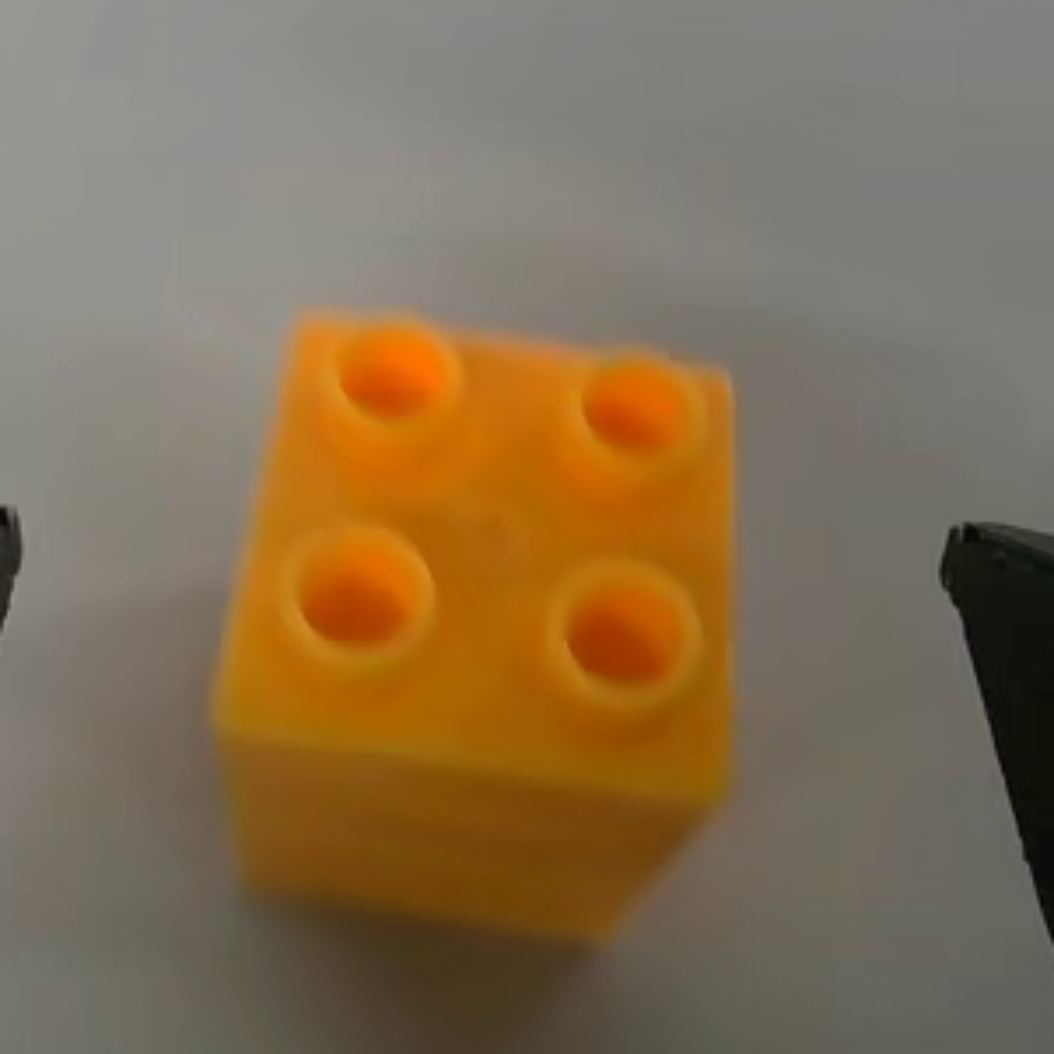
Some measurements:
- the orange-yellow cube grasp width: 3 centimeters.
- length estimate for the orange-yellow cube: 5 centimeters.
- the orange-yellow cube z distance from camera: 9 centimeters.
